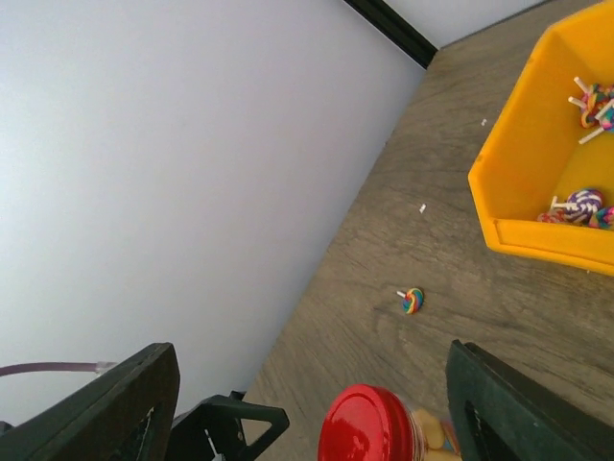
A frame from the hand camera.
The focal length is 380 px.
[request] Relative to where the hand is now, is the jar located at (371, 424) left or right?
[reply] Looks like right.
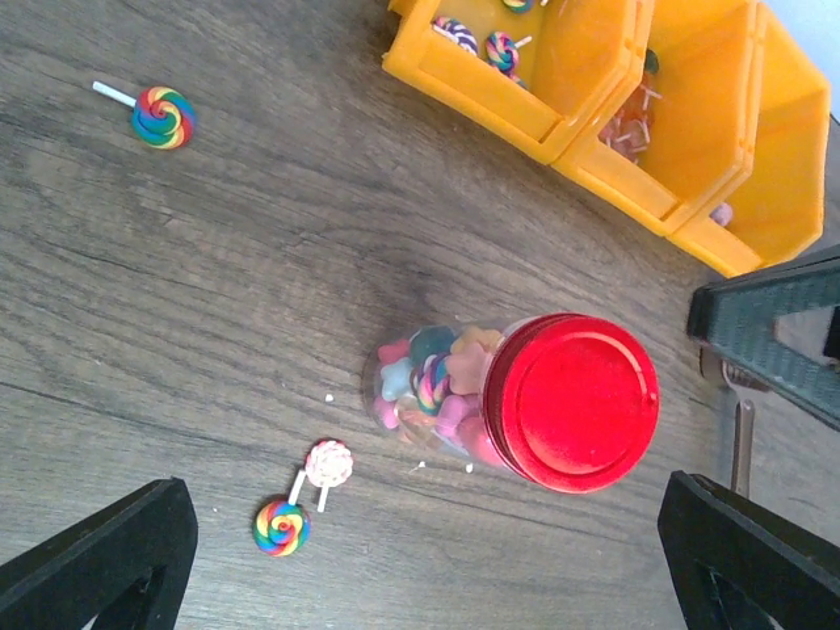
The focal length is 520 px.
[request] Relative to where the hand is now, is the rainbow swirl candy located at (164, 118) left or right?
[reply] Looks like left.
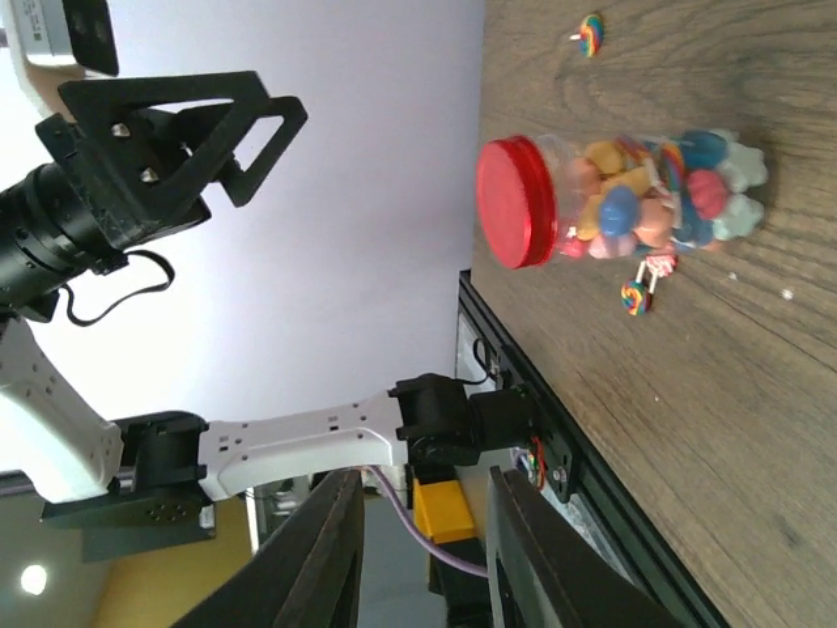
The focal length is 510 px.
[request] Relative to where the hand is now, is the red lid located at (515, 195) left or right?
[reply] Looks like right.
